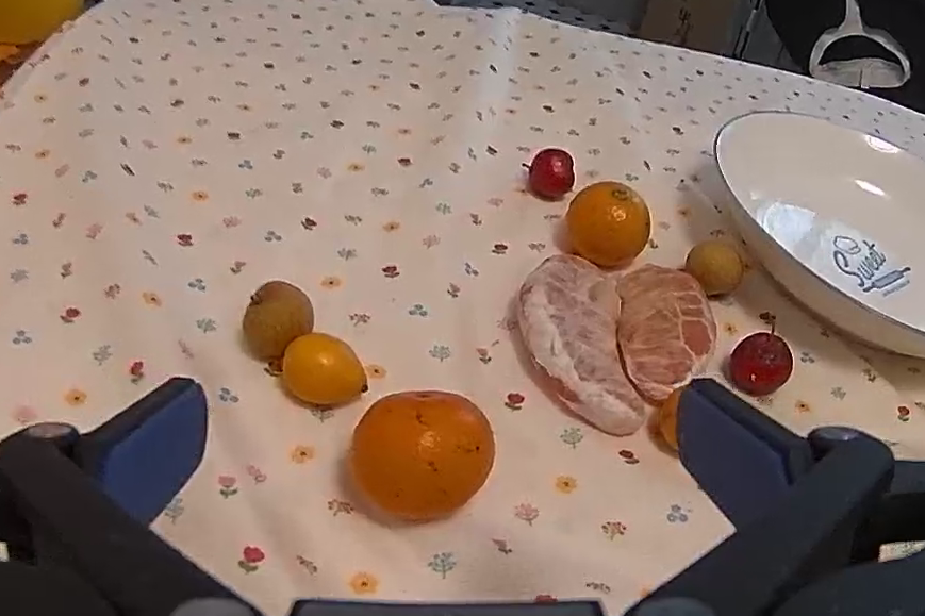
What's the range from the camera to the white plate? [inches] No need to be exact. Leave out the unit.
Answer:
17
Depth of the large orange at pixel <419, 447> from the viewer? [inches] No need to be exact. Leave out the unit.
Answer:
9
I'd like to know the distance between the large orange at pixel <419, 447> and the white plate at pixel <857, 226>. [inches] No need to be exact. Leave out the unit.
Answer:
13
